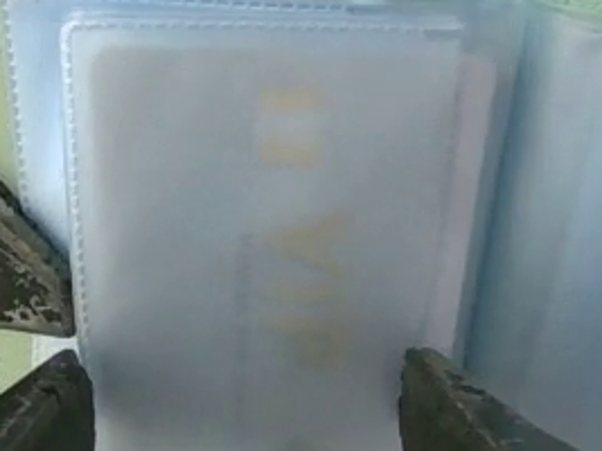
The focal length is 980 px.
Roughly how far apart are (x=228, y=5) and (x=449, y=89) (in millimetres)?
31

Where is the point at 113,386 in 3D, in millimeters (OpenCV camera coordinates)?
(-29, 25, 149)

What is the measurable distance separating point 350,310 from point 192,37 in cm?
4.6

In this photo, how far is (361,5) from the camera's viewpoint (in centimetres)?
12.6

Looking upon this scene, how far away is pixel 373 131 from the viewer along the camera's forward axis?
0.13 m

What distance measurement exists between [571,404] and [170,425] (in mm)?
61

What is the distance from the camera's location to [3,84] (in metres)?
0.14

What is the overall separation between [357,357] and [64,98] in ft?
0.19

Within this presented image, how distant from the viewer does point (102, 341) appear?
14.5 centimetres

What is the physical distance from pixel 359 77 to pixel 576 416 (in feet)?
0.20

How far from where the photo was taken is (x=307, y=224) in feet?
0.45

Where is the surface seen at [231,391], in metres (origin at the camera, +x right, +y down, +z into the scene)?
(-0.011, 0.026, 0.150)

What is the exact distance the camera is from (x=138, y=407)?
0.494 feet

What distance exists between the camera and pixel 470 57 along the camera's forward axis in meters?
0.13

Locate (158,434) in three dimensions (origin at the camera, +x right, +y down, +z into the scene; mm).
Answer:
(-23, 33, 153)

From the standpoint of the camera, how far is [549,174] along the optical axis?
5.25 inches

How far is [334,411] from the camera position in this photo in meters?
0.15
